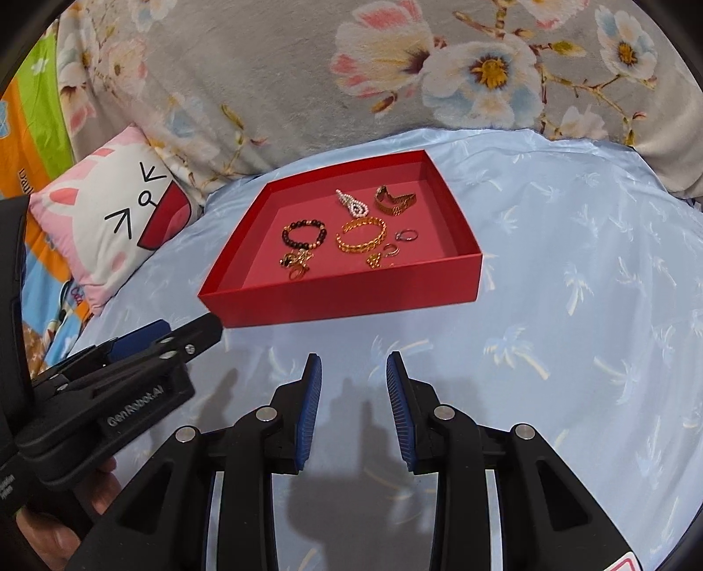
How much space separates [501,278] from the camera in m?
0.217

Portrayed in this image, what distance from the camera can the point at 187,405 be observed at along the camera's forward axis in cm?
19.8

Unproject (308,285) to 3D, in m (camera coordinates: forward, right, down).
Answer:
(0.202, -0.033, -0.007)

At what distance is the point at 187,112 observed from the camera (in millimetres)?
393

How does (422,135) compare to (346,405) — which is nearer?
(346,405)

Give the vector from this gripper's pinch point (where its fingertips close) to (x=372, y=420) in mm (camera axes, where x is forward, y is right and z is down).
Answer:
(35, 12, 44)

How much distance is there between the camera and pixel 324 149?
0.487m

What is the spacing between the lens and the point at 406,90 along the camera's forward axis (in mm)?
358

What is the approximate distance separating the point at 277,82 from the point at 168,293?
39.8 centimetres

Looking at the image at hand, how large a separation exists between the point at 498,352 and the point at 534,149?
0.387m

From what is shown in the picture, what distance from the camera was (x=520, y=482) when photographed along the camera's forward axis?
0.048 m

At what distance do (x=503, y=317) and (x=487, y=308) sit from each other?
0.63 inches

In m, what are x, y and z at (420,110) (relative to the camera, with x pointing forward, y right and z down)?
(0.388, 0.119, -0.327)

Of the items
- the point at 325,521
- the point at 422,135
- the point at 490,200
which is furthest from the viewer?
the point at 422,135

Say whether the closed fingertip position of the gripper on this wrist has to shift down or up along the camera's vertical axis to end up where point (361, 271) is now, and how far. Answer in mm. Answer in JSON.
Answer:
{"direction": "up", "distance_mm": 53}

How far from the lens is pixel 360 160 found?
352mm

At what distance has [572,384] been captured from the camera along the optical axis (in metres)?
0.136

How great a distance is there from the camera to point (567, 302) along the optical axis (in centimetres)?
17.8

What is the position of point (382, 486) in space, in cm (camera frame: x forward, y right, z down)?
(13.1, 1.7, 11.2)

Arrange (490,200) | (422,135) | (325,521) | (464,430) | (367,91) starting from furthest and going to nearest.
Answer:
(422,135) > (367,91) > (490,200) > (325,521) > (464,430)

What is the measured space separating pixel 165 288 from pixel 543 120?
2.339 feet

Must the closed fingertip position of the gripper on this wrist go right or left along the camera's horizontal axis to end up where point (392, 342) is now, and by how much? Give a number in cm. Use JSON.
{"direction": "right", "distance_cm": 2.9}

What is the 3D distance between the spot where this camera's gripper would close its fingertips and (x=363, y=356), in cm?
7.1

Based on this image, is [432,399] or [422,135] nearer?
[432,399]

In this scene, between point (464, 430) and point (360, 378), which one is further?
point (360, 378)

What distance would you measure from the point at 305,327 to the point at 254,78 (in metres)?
0.452

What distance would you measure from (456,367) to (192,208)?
2.183 feet
